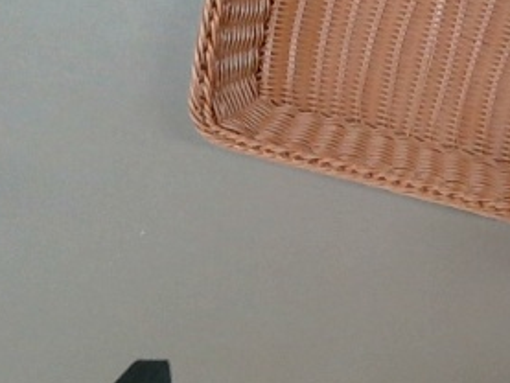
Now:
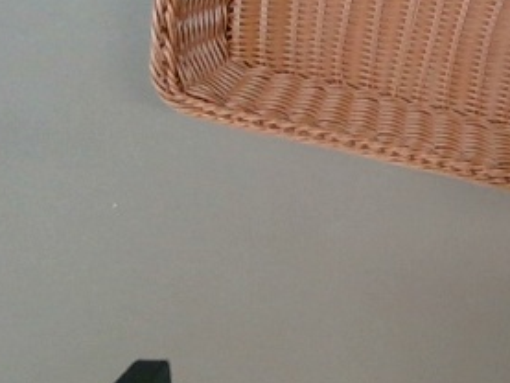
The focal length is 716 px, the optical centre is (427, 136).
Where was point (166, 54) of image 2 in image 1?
[204, 89]
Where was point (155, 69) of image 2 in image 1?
[193, 102]
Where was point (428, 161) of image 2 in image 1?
[439, 193]
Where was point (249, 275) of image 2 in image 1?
[266, 301]
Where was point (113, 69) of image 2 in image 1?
[150, 104]
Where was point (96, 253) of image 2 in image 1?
[122, 277]
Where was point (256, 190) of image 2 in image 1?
[277, 220]
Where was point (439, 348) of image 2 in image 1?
[443, 377]
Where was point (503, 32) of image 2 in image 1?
[509, 79]
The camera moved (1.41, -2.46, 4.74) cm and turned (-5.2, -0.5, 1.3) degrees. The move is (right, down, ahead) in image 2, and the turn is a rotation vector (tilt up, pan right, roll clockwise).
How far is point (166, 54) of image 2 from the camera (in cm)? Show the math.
In image 1: (204, 89)
Lens distortion: small
Corrected for the turn = (204, 89) rotated by (5.2, 0.5, -1.3) degrees = (207, 28)
Disparity in x = 207 − 166 = 41 px
Pixels from centre = 207 − 427 = -220 px
Depth = (focal length × move right − pixels from centre × move ahead) / disparity = (716 × 1.41 − (-220) × 4.74) / 41 = (1009.56 − (-1042.8)) / 41 = 2052.36 / 41 = 50.1 cm
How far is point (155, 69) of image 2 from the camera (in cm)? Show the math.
In image 1: (193, 102)
Lens distortion: small
Corrected for the turn = (193, 102) rotated by (5.2, 0.5, -1.3) degrees = (197, 42)
Disparity in x = 197 − 155 = 42 px
Pixels from centre = 197 − 427 = -230 px
Depth = (focal length × move right − pixels from centre × move ahead) / disparity = (716 × 1.41 − (-230) × 4.74) / 42 = (1009.56 − (-1090.2)) / 42 = 2099.76 / 42 = 50.0 cm
